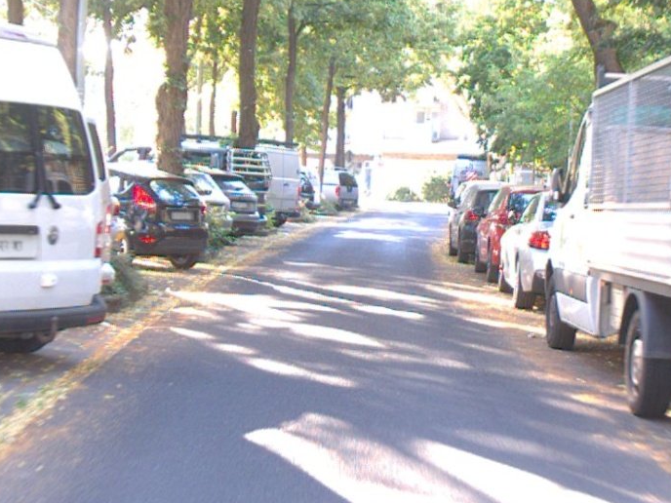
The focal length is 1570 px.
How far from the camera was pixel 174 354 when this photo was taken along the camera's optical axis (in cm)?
1315

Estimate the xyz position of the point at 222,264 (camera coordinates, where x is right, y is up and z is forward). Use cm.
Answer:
(-188, -20, 2637)

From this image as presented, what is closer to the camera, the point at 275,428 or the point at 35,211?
the point at 275,428

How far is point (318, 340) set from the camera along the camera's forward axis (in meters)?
14.6

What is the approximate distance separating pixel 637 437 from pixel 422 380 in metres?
2.63

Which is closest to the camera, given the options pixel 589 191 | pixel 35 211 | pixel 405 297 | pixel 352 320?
pixel 35 211

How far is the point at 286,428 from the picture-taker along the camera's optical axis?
31.1ft

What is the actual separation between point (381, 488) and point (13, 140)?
491cm

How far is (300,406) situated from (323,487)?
2.82 m

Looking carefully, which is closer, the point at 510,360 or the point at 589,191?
the point at 589,191

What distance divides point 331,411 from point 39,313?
263 centimetres

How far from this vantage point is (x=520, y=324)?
674 inches

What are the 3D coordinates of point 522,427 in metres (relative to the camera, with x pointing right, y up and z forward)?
(1.14, -1.02, 9.69)

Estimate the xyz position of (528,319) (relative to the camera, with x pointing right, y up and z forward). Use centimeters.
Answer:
(216, -72, 1783)

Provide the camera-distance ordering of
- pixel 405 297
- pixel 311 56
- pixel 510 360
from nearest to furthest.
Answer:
pixel 510 360
pixel 405 297
pixel 311 56

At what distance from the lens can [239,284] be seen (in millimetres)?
21727

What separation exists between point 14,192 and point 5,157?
0.30 m

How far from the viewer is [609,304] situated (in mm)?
12791

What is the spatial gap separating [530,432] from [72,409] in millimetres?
2839

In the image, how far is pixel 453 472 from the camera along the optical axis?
8.27m

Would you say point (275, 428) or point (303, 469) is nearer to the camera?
point (303, 469)

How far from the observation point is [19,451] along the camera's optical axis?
8.43 metres

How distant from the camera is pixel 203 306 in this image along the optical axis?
17.8 metres
